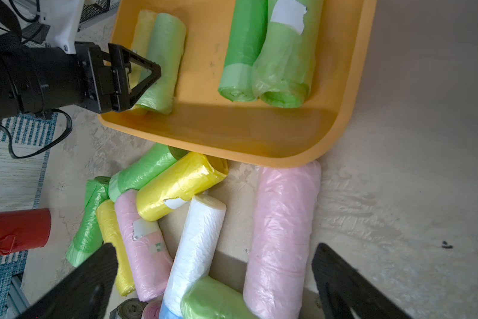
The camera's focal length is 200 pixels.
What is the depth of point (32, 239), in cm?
48.7
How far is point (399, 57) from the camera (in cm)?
18.5
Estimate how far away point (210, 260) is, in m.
0.239
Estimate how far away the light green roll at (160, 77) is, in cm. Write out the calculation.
True size ~ 13.8 cm
Endpoints: (153, 111), (173, 16)
Apparent size = sqrt((173 - 153)**2 + (111 - 16)**2) = 97 px
Distance = focal length * true size / apparent size = 200 * 13.8 / 97 = 28.5 cm
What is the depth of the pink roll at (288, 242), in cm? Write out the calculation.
True size ~ 5.0 cm
Endpoints: (253, 237), (309, 245)
Apparent size = sqrt((309 - 253)**2 + (245 - 237)**2) = 57 px
Distance = focal length * true size / apparent size = 200 * 5.0 / 57 = 17.5 cm
